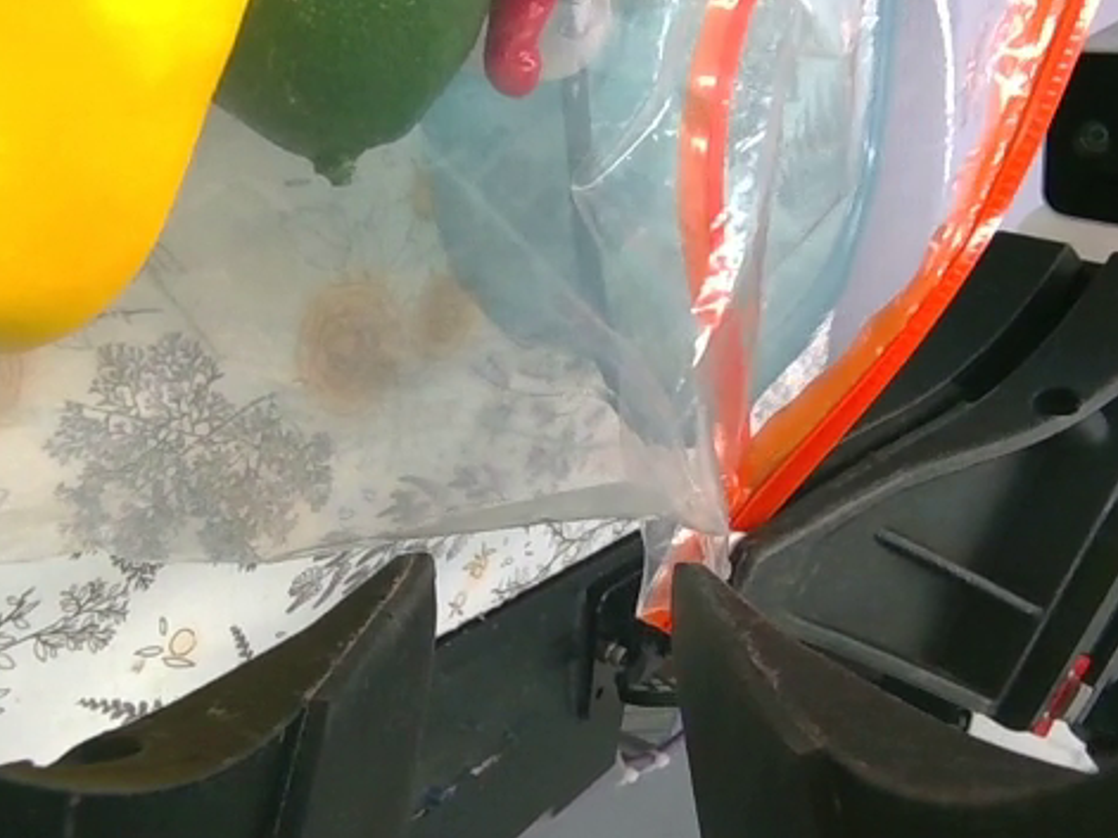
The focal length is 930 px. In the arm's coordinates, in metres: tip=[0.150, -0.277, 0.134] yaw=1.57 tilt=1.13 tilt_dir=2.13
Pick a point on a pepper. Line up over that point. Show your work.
Pepper: pixel (24, 43)
Spot straight below the gripper: (94, 456)
Error right in the picture ~ -0.058 m
Error up in the picture ~ 0.076 m
Picture right, in the arm's axes = (cos(yaw), sin(yaw)) = (cos(1.57), sin(1.57)) = (0.001, 1.000)
Picture up, in the arm's axes = (-sin(yaw), cos(yaw)) = (-1.000, 0.001)
Move = error right * picture right + error up * picture up = -0.058 * (0.001, 1.000) + 0.076 * (-1.000, 0.001) = (-0.076, -0.058) m
New position = tip + move = (0.150, -0.277) + (-0.076, -0.058) = (0.074, -0.335) m
Distance to move = sqrt((-0.076)**2 + (-0.058)**2) = 0.096 m
Lined up before the move (within 0.02 m)? 0.096 >= 0.02, so no
